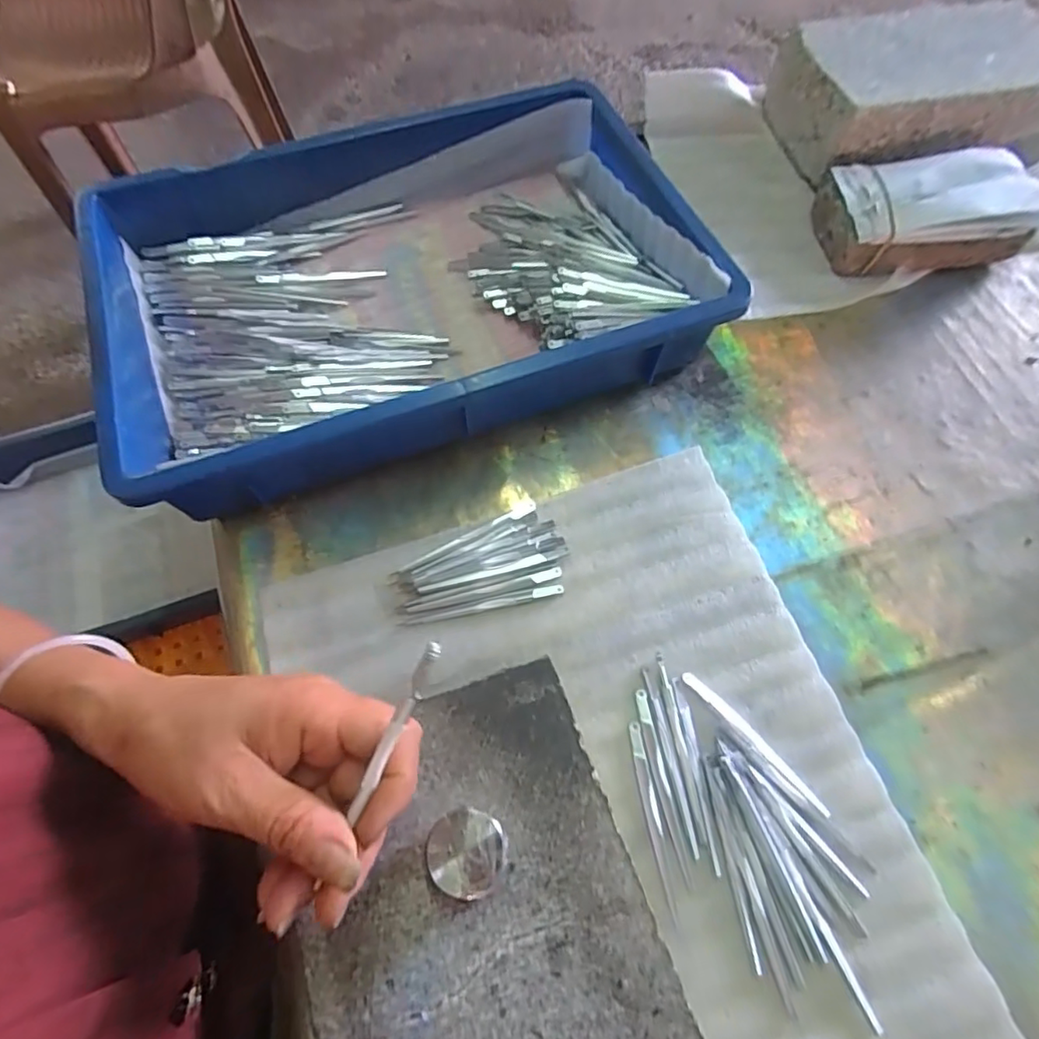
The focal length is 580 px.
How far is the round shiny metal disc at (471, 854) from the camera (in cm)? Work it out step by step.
Edge pixels: (466, 806), (466, 902)
Real span ≈ 4.3 cm
Apparent span = 902 − 806 = 96 px
Depth = focal length × real span / apparent span = 580 × 4.3 / 96 = 26.0 cm
